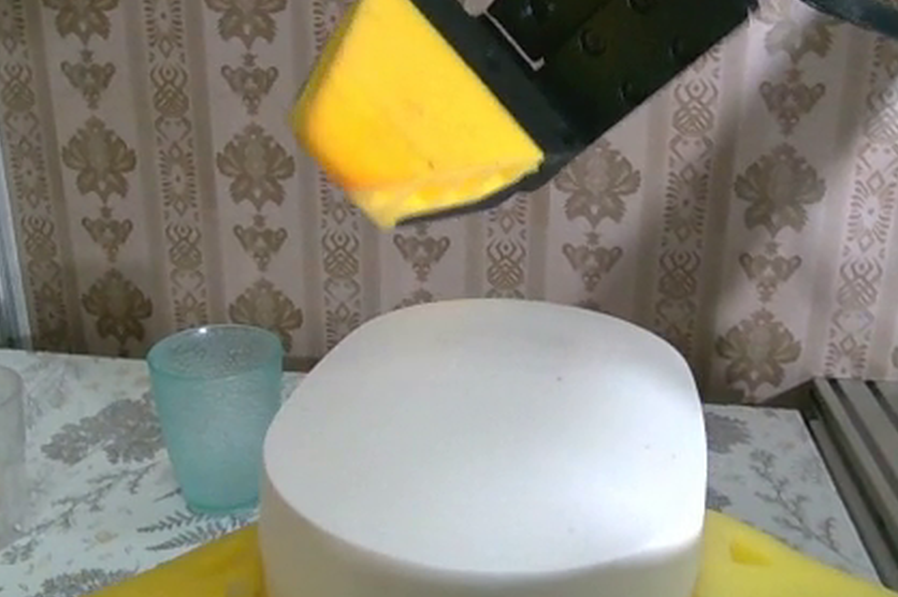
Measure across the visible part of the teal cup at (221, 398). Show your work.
Actual size ≈ 11.1 cm
Edge pixels: (210, 328), (240, 508)
Size in pixels = √((240 - 210)² + (508 - 328)²) = 182 px
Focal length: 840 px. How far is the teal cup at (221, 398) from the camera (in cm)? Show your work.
Distance from the camera = focal length · actual size / size in pixels = 840 · 11.1 / 182 = 51.2 cm
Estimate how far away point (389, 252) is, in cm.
70.7
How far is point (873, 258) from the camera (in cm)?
65.3
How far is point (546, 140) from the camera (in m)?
0.20
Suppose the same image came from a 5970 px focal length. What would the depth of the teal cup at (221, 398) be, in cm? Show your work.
Distance from the camera = focal length · actual size / size in pixels = 5970 · 11.1 / 182 = 364.1 cm
